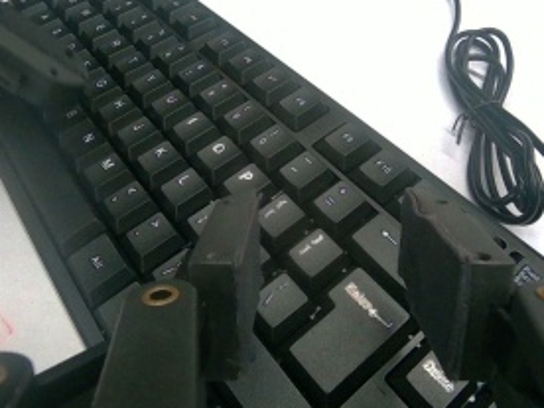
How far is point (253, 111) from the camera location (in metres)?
0.177

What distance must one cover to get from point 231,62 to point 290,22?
0.074 m

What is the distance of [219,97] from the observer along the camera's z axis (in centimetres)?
18.5

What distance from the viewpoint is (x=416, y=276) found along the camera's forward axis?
0.291 feet

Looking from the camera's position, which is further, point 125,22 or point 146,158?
point 125,22

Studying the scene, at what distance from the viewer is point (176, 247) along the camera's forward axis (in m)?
0.147

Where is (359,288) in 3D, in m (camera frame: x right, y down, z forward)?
(0.027, 0.026, 0.130)

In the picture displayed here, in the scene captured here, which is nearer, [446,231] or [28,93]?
[446,231]

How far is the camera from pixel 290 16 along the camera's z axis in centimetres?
25.3

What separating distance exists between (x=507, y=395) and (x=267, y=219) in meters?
0.092

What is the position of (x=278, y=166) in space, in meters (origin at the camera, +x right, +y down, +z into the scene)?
(0.003, -0.014, 0.163)

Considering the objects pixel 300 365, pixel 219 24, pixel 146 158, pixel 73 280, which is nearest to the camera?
pixel 300 365

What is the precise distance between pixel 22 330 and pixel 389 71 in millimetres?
198

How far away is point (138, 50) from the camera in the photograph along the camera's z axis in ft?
0.722

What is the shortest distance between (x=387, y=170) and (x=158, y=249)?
0.084 metres

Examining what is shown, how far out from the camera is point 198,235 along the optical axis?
14.7 cm

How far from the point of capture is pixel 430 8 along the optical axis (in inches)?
9.80

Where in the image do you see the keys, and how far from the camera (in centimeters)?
(310, 251), 13.8 centimeters
